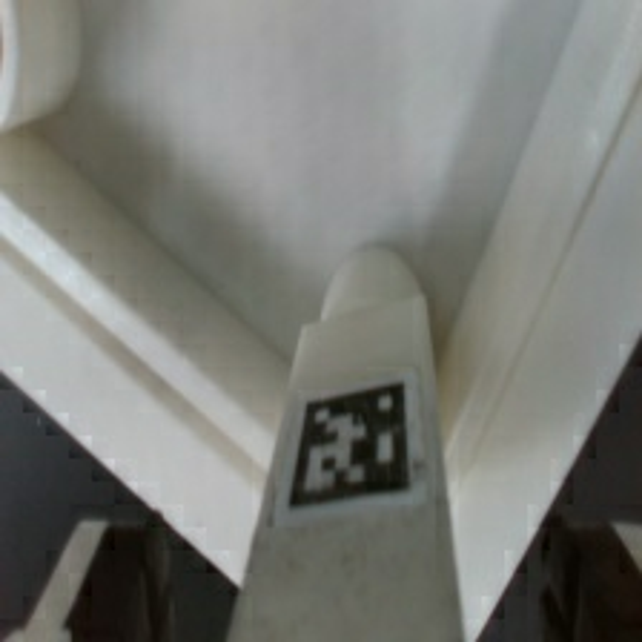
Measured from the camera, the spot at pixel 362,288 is 4.8 in away.
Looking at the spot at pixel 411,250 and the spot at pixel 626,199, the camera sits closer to the spot at pixel 626,199.
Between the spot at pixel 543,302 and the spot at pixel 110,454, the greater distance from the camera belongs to the spot at pixel 110,454.
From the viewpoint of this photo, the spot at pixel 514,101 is 4.7 in away.
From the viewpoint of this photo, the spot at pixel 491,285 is 4.5 in away.
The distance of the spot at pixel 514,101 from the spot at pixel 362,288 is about 1.9 in.
